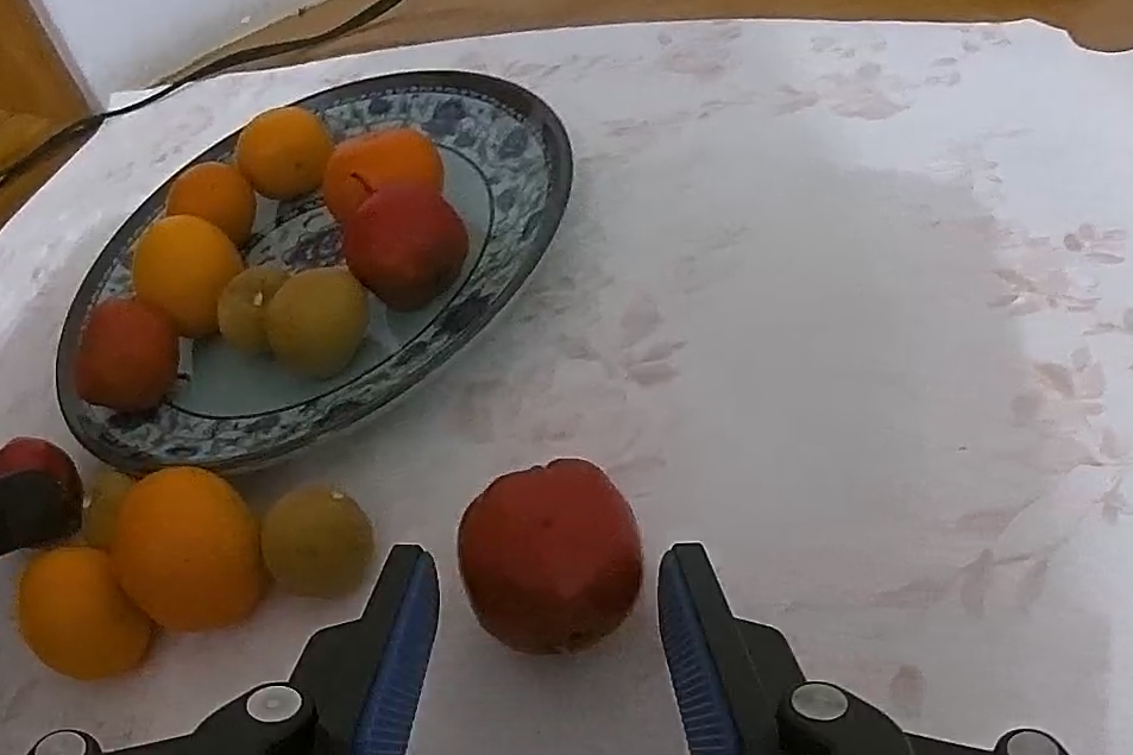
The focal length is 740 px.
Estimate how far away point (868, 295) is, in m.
0.165
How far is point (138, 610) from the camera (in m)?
0.138
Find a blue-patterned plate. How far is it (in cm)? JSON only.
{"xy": [237, 411], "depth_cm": 18.2}
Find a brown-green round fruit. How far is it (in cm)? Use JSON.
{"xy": [315, 535], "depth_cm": 13.7}
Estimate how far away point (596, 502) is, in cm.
11.6
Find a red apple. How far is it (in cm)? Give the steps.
Position in the image: (408, 245)
Opposite edges: (364, 284), (447, 201)
Size in the image = sqrt((447 - 364)^2 + (284 - 201)^2) = 117 px
Physical size ≈ 2.9 cm
Distance = focal length * physical size / size in the image = 740 * 2.9 / 117 = 18.3 cm
